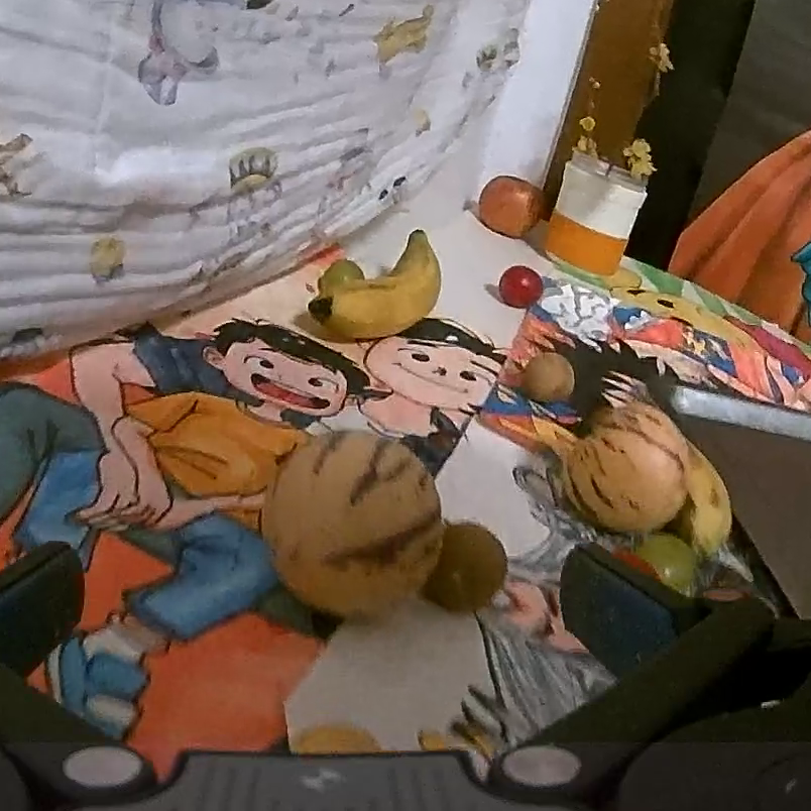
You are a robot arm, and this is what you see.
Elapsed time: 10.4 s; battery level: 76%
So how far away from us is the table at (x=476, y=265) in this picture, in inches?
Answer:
23.7 in
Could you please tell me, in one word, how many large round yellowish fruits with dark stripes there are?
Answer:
Two
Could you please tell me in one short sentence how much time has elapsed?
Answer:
The elapsed time is 10.4 s.
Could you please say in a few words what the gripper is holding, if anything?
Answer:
Nothing, it's empty.
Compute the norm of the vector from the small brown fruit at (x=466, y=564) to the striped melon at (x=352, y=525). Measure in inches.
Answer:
2.0 in
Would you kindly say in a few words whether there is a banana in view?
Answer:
Yes, there is.
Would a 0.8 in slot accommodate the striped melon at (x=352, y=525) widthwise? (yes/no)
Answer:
no
